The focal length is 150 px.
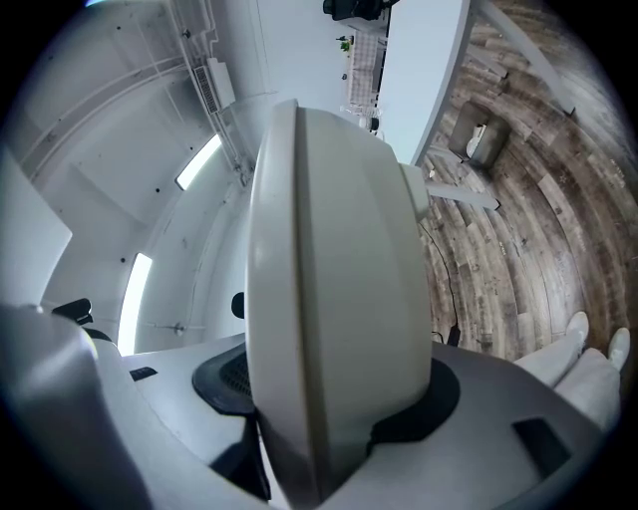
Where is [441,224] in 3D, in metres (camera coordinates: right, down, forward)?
(1.089, -0.280, 1.123)

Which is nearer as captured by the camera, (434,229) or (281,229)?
(281,229)

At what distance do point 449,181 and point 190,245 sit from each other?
11.344 feet

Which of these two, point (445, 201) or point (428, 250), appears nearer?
point (445, 201)

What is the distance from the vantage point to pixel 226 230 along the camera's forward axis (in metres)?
2.67

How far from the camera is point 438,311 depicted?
109.4 cm

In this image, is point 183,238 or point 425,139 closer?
point 425,139

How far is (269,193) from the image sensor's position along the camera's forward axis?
0.06 m

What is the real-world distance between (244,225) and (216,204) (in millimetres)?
675

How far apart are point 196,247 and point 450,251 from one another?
3.35 m

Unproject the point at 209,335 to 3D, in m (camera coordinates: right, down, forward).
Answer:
(-1.740, 1.261, 1.912)

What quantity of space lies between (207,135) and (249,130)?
1.07 metres

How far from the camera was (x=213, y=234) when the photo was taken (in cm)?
227.8

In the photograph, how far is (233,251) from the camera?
8.238 ft

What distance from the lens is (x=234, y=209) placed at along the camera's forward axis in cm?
291.3

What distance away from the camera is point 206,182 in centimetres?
224.2

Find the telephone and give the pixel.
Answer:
(329, 299)

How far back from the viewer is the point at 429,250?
1293mm
